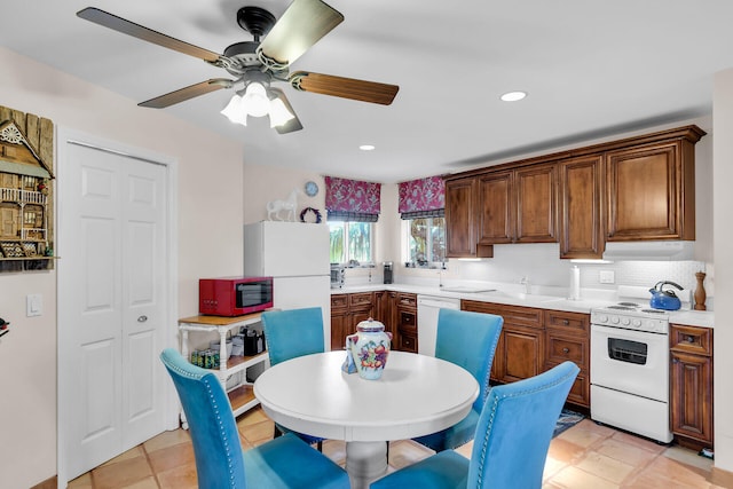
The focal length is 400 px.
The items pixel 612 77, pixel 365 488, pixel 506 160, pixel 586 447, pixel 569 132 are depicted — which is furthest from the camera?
pixel 506 160

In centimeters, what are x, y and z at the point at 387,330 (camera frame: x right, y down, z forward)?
(27, 110, 505)

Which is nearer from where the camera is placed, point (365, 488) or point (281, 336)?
point (365, 488)

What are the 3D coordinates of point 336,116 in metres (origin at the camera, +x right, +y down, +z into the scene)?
(-0.23, -0.96, 2.95)

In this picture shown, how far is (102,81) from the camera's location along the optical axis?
2.38 meters

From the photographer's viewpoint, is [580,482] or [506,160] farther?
[506,160]

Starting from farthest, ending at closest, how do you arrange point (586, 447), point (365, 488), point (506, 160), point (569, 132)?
point (506, 160) → point (569, 132) → point (586, 447) → point (365, 488)

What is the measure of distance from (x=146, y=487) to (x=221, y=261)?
66.7 inches

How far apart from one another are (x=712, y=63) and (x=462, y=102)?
1.34 m

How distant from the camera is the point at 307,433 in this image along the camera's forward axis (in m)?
1.43

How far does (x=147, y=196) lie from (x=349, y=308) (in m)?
2.61

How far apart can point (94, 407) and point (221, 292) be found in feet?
3.42

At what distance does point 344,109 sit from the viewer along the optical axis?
111 inches

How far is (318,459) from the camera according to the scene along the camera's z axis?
164 centimetres

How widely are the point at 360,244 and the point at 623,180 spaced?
3374 millimetres

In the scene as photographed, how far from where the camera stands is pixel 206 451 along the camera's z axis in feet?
4.46

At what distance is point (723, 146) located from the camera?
2.27 metres

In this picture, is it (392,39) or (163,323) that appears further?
(163,323)

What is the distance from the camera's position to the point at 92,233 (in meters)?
2.47

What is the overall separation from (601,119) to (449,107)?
126 cm

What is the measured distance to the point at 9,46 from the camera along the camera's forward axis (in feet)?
6.47

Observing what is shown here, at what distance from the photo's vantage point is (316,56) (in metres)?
2.02

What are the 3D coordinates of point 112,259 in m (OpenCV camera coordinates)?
(-1.67, 0.10, 2.60)
